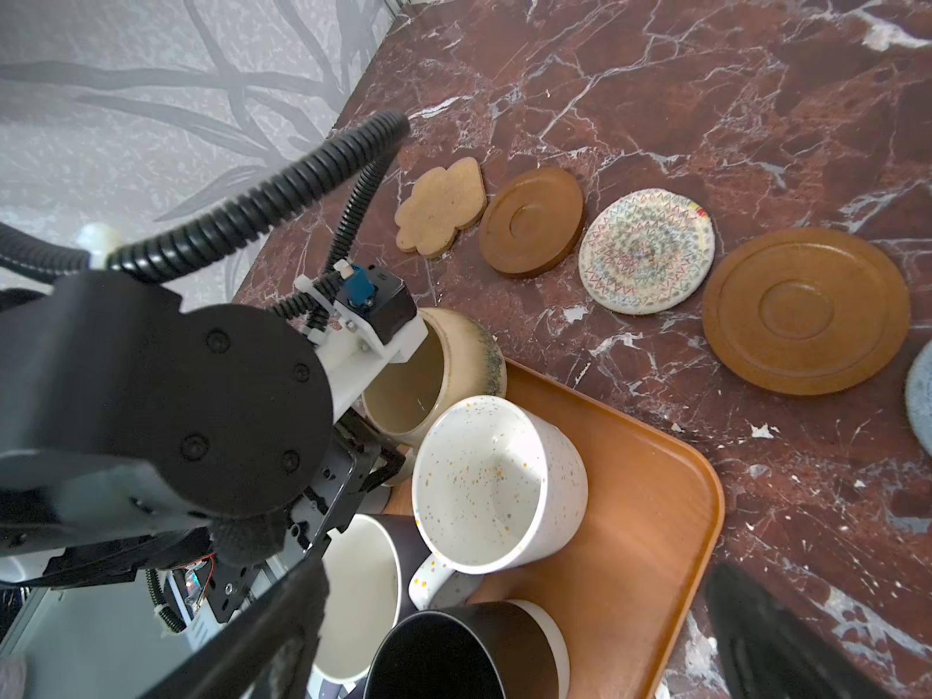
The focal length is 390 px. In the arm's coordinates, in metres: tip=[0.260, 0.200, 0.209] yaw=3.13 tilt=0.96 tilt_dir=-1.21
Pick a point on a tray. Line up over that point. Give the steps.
Tray: pixel (662, 514)
Going straight down, the gripper lands at: (645, 546)
Error right in the image ≈ 0.013 m
Error up in the image ≈ 0.017 m
Image right, in the arm's axes = (cos(yaw), sin(yaw)) = (cos(3.13), sin(3.13)) = (-1.000, 0.012)
Image up, in the arm's axes = (-sin(yaw), cos(yaw)) = (-0.012, -1.000)
Move = error right × image right + error up × image up = 0.013 × (-1.000, 0.012) + 0.017 × (-0.012, -1.000) = (-0.013, -0.017) m
Target = tip + move = (0.260, 0.200) + (-0.013, -0.017) = (0.247, 0.183) m
Distance to move = √((-0.013)² + (-0.017)²) = 0.021 m
Lined up to begin with (within 0.02 m)? 0.021 ≥ 0.02, so no
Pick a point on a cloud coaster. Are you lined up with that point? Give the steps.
Cloud coaster: pixel (441, 205)
Going straight down, the gripper lands at: (645, 546)
Error right in the image ≈ -0.179 m
Error up in the image ≈ 0.330 m
Image right, in the arm's axes = (cos(yaw), sin(yaw)) = (cos(3.13), sin(3.13)) = (-1.000, 0.012)
Image up, in the arm's axes = (-sin(yaw), cos(yaw)) = (-0.012, -1.000)
Move = error right × image right + error up × image up = -0.179 × (-1.000, 0.012) + 0.330 × (-0.012, -1.000) = (0.175, -0.332) m
Target = tip + move = (0.260, 0.200) + (0.175, -0.332) = (0.435, -0.132) m
Distance to move = √(0.175² + (-0.332)²) = 0.375 m
Lined up (within 0.02 m)? 0.375 ≥ 0.02, so no
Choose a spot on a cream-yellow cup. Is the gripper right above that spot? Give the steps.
Cream-yellow cup: pixel (449, 357)
Going straight down, the gripper lands at: (645, 546)
Error right in the image ≈ -0.093 m
Error up in the image ≈ 0.107 m
Image right, in the arm's axes = (cos(yaw), sin(yaw)) = (cos(3.13), sin(3.13)) = (-1.000, 0.012)
Image up, in the arm's axes = (-sin(yaw), cos(yaw)) = (-0.012, -1.000)
Move = error right × image right + error up × image up = -0.093 × (-1.000, 0.012) + 0.107 × (-0.012, -1.000) = (0.092, -0.108) m
Target = tip + move = (0.260, 0.200) + (0.092, -0.108) = (0.352, 0.092) m
Distance to move = √(0.092² + (-0.108)²) = 0.142 m
Lined up (within 0.02 m)? 0.142 ≥ 0.02, so no
